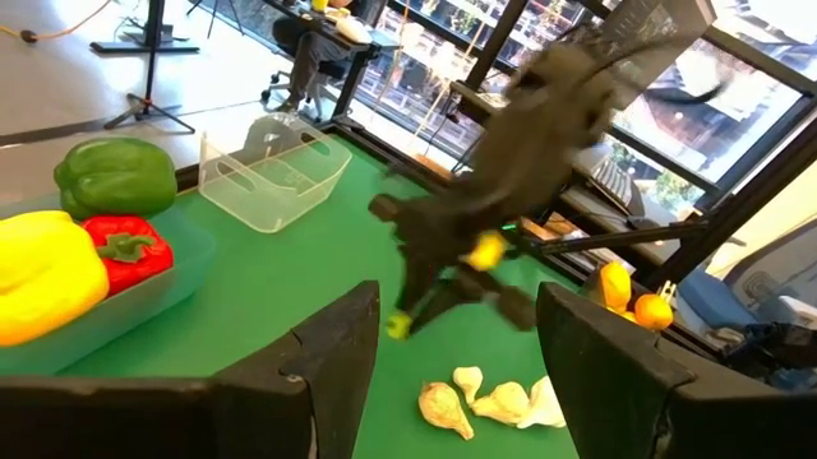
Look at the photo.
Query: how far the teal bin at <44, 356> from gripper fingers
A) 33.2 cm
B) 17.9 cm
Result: A)
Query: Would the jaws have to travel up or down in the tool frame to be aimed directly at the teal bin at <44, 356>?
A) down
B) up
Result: A)
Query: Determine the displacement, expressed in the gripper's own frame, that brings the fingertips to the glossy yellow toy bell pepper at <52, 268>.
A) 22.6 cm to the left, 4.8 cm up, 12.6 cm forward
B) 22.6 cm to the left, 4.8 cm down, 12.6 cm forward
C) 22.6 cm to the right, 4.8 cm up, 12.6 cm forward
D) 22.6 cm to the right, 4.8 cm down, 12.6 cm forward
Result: B)
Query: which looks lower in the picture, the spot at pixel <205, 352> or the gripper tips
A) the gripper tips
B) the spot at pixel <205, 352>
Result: B)
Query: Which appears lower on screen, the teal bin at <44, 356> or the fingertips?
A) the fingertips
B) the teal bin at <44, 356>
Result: B)
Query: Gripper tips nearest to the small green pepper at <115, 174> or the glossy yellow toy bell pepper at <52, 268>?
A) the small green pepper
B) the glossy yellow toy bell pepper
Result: B)
